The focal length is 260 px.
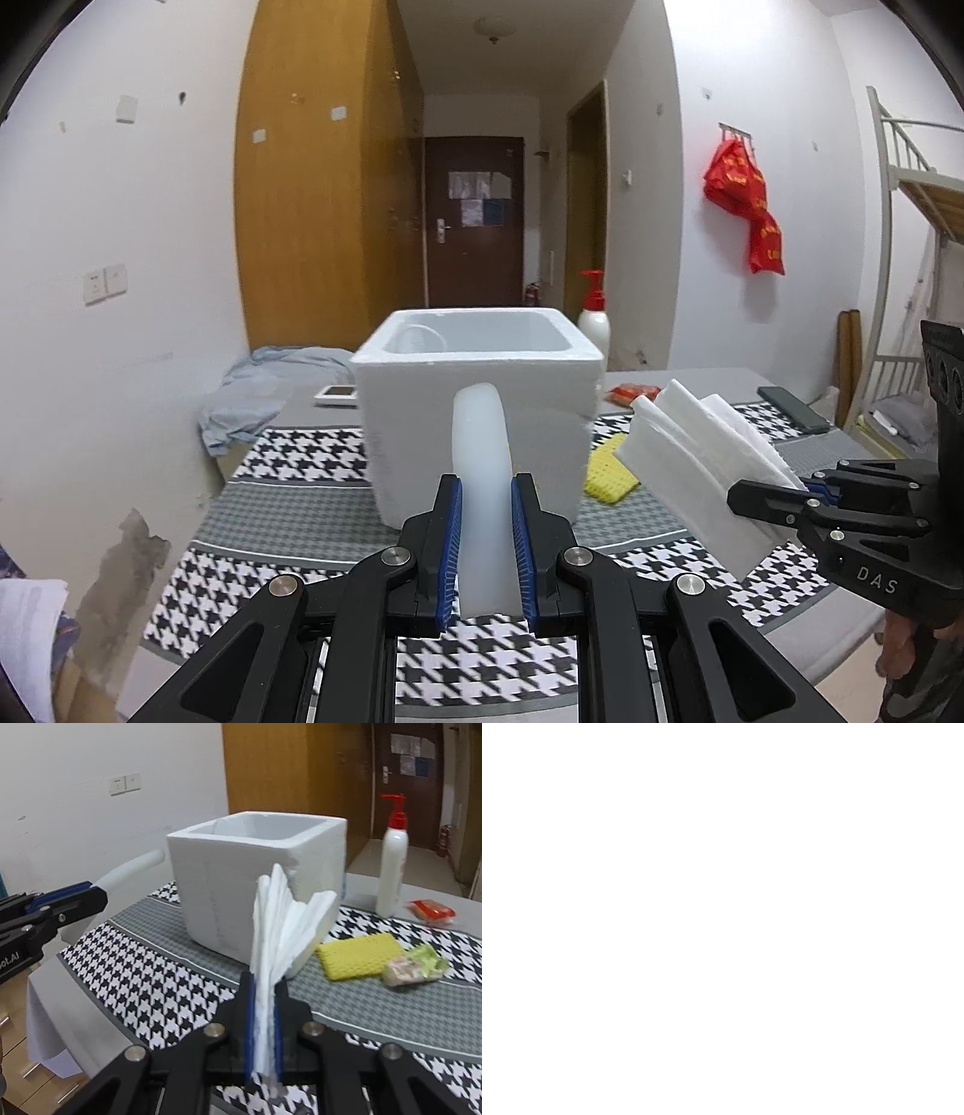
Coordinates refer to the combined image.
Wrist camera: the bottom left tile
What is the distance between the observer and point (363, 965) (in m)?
0.277

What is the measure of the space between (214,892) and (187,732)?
139.3cm

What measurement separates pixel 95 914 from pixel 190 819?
55.42 inches

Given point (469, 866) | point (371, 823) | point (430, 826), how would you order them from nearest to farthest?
point (469, 866), point (430, 826), point (371, 823)

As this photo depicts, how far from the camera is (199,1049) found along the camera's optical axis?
69 mm

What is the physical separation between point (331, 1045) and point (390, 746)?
3970 mm

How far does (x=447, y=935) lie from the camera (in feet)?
1.024

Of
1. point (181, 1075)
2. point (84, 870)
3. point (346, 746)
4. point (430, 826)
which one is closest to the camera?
point (181, 1075)

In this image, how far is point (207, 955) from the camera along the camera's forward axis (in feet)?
1.171

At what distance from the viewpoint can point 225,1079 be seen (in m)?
0.066

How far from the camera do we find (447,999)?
0.221m

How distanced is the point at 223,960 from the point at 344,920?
20.1 cm

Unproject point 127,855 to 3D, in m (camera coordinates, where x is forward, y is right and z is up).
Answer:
(1.163, -0.567, 0.308)

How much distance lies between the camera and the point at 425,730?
6.759ft

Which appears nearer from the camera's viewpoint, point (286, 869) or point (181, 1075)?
point (181, 1075)

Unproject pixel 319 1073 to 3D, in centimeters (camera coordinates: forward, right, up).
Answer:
(6.1, 2.1, -4.4)

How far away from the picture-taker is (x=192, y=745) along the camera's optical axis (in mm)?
1244

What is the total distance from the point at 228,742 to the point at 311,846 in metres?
1.586

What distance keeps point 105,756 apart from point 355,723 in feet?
7.521

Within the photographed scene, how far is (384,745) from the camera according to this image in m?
2.543

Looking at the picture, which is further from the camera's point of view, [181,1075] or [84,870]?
[84,870]

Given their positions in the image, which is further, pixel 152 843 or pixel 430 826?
pixel 430 826

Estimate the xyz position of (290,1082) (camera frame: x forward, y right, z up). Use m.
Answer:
(0.065, 0.014, -0.049)
